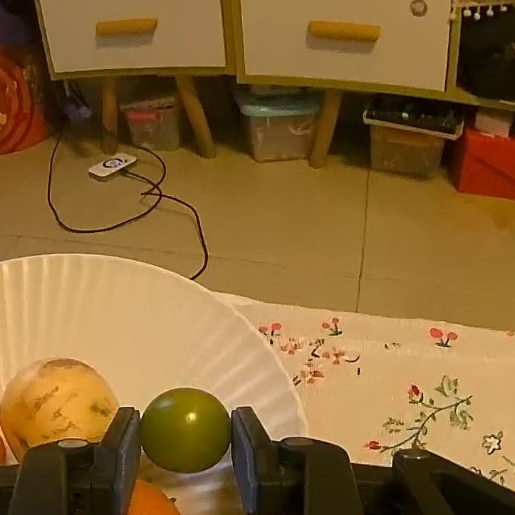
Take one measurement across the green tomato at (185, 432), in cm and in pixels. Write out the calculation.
True size ≈ 2.4 cm
Edges: (185, 388), (185, 473)
Size in the image = 473 − 388 = 85 px
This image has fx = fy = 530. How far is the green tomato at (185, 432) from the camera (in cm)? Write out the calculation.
Depth = focal length × true size / size in the image = 530 × 2.4 / 85 = 15.0 cm
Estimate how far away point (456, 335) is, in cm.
22.9
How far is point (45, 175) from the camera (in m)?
1.087
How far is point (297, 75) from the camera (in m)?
0.854
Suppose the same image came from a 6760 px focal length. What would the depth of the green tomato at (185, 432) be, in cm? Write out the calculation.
Depth = focal length × true size / size in the image = 6760 × 2.4 / 85 = 190.9 cm
